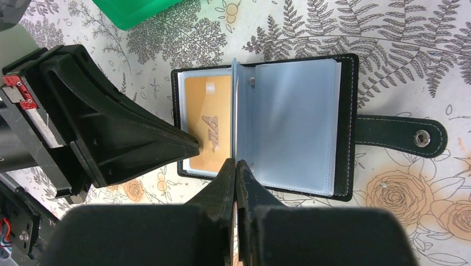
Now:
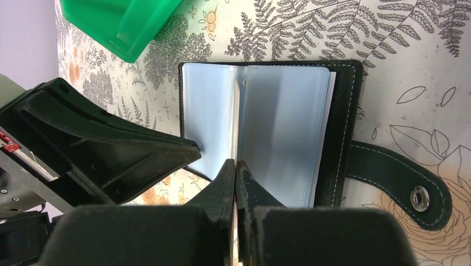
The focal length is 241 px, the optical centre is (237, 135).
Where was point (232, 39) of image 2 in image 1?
[254, 37]
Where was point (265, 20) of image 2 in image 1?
[292, 30]
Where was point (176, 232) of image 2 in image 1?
on the gripper
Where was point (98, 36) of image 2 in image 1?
out of view
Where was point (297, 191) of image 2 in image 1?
[303, 179]
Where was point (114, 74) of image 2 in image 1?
[71, 32]
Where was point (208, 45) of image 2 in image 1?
[223, 35]
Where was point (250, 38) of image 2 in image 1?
[274, 42]
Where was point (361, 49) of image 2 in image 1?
[372, 76]
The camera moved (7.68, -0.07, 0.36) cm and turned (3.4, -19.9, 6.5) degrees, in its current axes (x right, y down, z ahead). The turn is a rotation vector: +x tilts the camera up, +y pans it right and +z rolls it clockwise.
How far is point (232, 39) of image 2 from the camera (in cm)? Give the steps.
In image 1: (254, 37)
Lens distortion: small
Without the rotation = (254, 37) rotated by (-3.4, 19.9, -6.5) degrees = (331, 40)
Shift in x = 331 - 232 = 99 px
Pixels from centre = 331 - 237 = 94 px
Depth = (focal length * move right - pixels from centre * move ahead) / shift = (241 * 7.68 - 94 * 0.36) / 99 = (1850.88 - 33.84) / 99 = 1817.04 / 99 = 18.4 cm
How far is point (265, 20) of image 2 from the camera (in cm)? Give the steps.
In image 1: (292, 30)
Lens distortion: small
Without the rotation = (292, 30) rotated by (-3.4, 19.9, -6.5) degrees = (375, 22)
Shift in x = 375 - 265 = 110 px
Pixels from centre = 375 - 237 = 138 px
Depth = (focal length * move right - pixels from centre * move ahead) / shift = (241 * 7.68 - 138 * 0.36) / 110 = (1850.88 - 49.68) / 110 = 1801.2 / 110 = 16.4 cm
